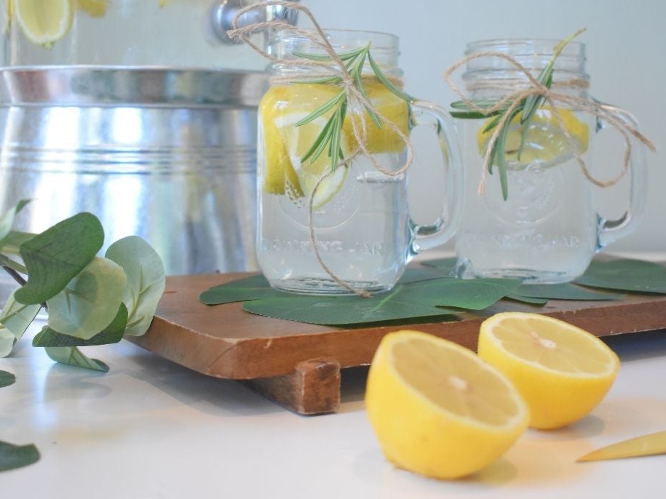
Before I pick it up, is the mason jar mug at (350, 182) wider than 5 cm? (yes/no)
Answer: Yes.
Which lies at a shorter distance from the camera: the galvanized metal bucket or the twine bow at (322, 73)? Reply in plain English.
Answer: Pretty sure it's the twine bow.
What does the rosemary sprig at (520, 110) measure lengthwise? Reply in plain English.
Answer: Probably 9 cm.
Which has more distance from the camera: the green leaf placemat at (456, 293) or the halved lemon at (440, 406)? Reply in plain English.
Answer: The green leaf placemat is further away.
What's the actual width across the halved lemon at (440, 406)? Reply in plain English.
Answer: About 6 cm.
